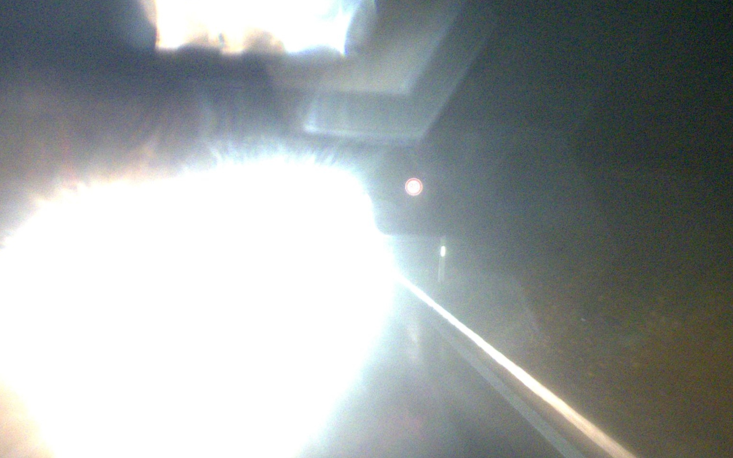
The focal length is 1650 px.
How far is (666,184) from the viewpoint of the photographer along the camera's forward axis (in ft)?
73.6

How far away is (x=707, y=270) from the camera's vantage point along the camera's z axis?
605 inches

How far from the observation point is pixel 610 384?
14025 mm

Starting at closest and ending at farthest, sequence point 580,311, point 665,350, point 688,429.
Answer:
point 688,429 < point 665,350 < point 580,311

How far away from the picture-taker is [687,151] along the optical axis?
2385 cm

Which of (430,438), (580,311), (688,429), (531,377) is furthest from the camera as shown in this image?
(430,438)

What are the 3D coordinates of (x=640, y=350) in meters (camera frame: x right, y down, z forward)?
(2.50, 1.10, 15.02)

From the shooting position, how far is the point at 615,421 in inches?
468

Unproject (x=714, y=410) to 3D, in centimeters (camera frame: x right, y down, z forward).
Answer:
(254, 132, 1207)

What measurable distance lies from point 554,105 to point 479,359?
2654 centimetres

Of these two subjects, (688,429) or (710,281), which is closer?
(688,429)

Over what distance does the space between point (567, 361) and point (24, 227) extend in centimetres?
2090

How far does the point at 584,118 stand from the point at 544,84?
638cm

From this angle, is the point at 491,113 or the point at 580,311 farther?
the point at 491,113

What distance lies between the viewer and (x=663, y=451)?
34.5 feet

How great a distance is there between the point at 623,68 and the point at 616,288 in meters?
12.5

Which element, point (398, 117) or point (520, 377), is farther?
point (398, 117)

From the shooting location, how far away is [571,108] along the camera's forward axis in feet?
122

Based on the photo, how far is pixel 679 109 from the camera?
28128mm

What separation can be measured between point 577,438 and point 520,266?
12.2m

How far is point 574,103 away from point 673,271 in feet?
67.0

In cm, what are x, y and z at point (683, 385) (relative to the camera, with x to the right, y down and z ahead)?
(254, 125, 1322)

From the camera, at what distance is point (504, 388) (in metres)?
14.8
